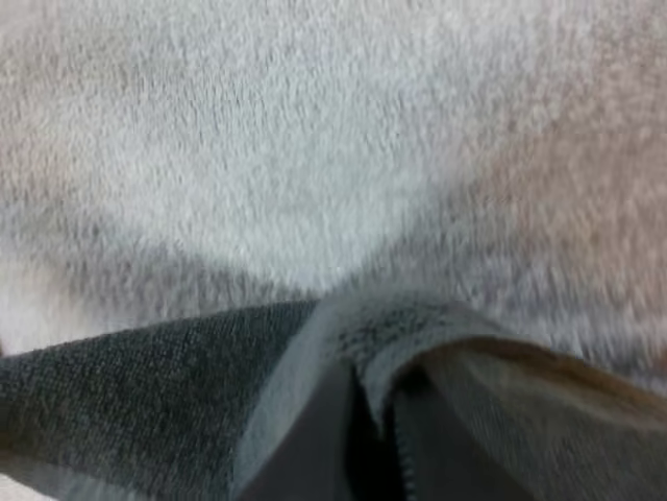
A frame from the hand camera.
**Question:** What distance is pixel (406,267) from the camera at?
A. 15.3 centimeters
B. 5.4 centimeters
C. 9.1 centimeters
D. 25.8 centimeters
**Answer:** D

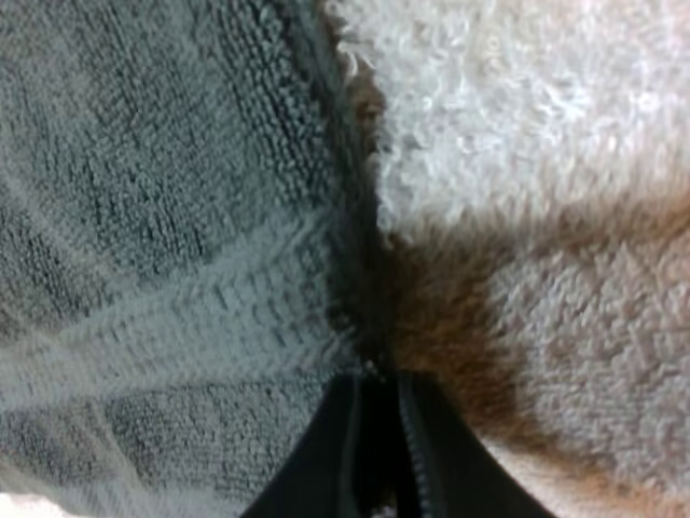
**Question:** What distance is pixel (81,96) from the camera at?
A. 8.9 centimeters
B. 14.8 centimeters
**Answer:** B

